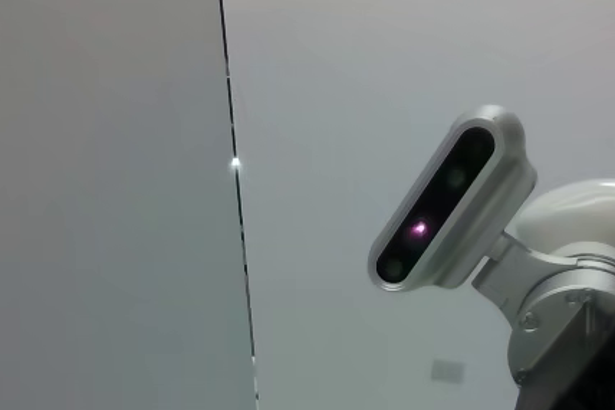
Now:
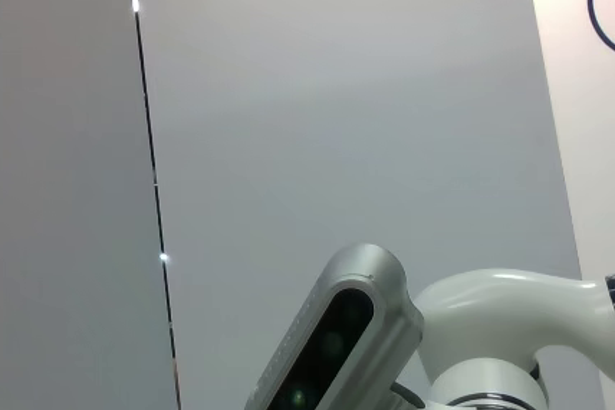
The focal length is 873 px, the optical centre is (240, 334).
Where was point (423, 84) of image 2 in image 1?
out of view
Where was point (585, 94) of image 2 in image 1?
out of view
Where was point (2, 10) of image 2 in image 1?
out of view
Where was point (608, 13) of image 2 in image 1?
out of view
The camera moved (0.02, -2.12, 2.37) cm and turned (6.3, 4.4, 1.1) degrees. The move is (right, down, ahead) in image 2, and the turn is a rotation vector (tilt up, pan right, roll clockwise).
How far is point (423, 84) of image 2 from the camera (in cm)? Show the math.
In image 1: out of view, so can't triangulate
Depth ≈ 87.6 cm
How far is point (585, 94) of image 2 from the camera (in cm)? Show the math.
In image 1: out of view, so can't triangulate
Depth ≈ 140.6 cm
